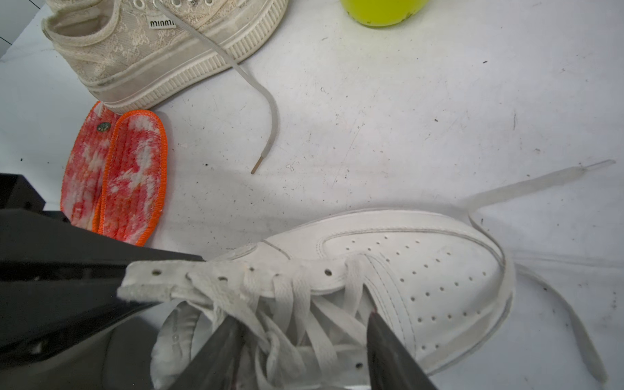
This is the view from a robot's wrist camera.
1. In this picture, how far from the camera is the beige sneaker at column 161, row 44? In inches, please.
Depth: 9.0 inches.
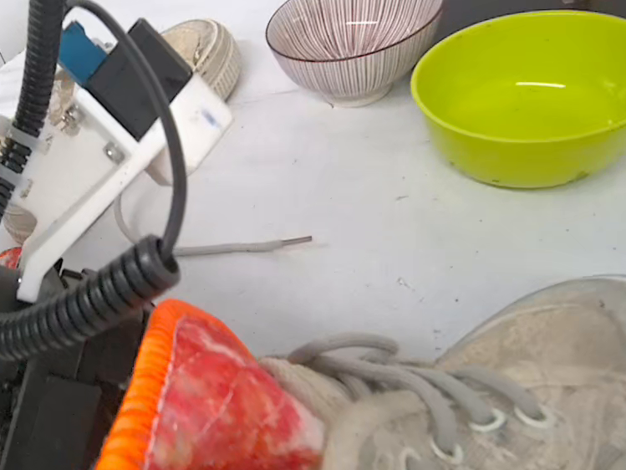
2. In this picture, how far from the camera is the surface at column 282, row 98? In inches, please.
Depth: 19.5 inches.
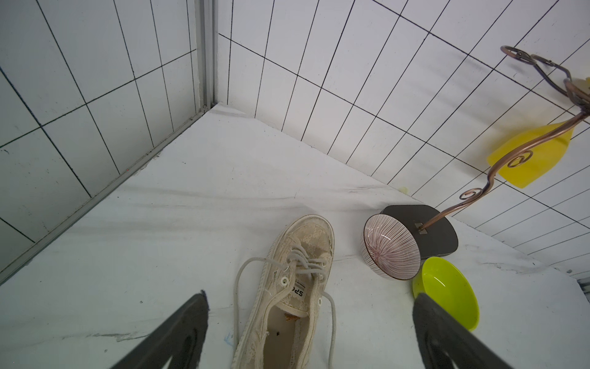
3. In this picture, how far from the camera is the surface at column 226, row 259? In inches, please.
Depth: 12.2 inches.
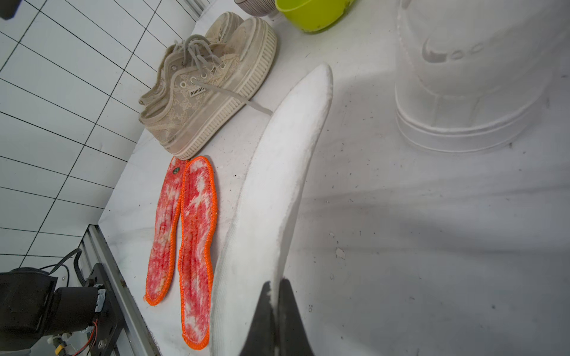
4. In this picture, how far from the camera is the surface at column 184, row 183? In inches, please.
Depth: 13.2 inches.
